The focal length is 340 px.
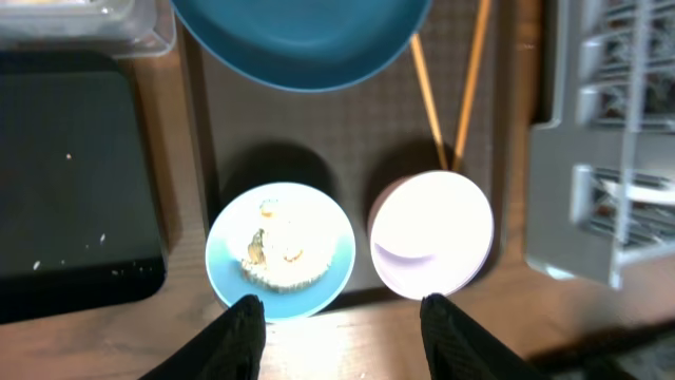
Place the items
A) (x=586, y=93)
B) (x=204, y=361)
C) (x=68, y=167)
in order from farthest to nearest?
(x=586, y=93), (x=68, y=167), (x=204, y=361)

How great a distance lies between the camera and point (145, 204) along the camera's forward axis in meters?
0.288

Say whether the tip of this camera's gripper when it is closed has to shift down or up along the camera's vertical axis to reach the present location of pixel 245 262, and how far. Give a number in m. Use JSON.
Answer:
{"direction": "down", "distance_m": 0.030}

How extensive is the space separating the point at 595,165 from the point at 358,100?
21.9 cm

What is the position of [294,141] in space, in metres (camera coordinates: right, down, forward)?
(-0.040, -0.044, 0.308)

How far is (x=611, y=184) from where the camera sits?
295mm

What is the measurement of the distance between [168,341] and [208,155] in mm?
180

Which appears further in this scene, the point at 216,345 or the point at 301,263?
the point at 301,263

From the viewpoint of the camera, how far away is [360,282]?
1.162 feet

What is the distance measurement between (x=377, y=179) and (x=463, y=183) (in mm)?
80

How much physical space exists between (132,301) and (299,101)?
0.217 metres

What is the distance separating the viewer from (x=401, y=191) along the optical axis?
0.303 metres

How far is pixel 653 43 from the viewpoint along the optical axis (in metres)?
0.372

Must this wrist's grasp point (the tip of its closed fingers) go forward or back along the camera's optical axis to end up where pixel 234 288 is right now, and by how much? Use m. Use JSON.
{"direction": "forward", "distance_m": 0.196}

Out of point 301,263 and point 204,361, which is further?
point 301,263

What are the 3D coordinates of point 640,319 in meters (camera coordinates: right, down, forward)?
(0.421, 0.179, 0.474)

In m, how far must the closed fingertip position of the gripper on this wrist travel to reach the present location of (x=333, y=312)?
0.276

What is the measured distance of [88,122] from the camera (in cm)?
26.6

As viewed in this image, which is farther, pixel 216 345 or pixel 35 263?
pixel 35 263

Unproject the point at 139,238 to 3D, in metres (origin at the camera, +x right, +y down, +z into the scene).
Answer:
(-0.172, 0.040, 0.292)

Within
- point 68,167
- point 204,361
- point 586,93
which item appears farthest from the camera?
point 586,93

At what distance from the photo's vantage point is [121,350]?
0.311m

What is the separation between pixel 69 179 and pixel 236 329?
10.91 inches

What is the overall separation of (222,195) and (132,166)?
0.075 m

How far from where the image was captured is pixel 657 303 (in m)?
0.475

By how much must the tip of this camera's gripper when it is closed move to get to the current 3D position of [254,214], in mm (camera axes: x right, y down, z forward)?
(-73, -13, 201)

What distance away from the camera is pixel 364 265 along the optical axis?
13.81 inches
